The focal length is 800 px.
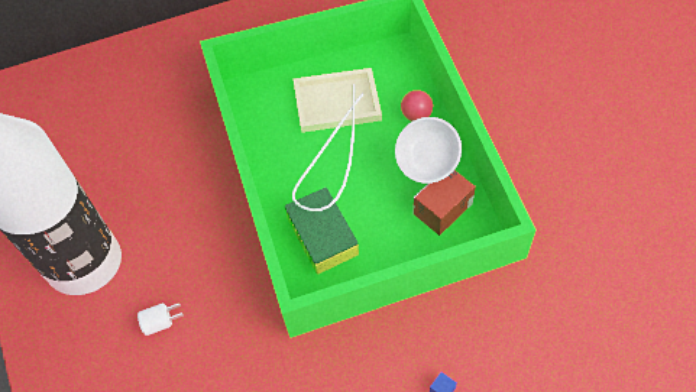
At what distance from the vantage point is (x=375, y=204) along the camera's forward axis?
1.013 meters

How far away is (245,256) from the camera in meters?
0.989

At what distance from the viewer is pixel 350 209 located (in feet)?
3.318

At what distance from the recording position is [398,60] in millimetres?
1127

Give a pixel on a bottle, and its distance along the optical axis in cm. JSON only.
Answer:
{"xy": [31, 196], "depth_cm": 79.5}

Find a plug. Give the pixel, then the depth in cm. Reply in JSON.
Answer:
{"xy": [156, 318], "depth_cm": 93.0}

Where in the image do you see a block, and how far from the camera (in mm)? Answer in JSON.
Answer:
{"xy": [443, 388], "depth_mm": 872}

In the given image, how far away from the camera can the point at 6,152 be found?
0.761 metres

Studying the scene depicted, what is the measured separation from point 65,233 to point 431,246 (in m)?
0.409

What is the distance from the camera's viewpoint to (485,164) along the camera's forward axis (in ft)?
3.206

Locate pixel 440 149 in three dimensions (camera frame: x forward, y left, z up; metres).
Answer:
(0.984, -0.115, 0.058)

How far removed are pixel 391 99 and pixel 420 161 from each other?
141 millimetres

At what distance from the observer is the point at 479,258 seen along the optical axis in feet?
3.010

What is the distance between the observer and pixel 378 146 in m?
1.056

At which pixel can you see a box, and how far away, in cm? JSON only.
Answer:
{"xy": [443, 201], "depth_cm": 95.8}

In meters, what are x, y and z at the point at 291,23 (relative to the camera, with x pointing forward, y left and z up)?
(1.074, 0.073, 0.229)

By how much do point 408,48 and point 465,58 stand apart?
8.2cm
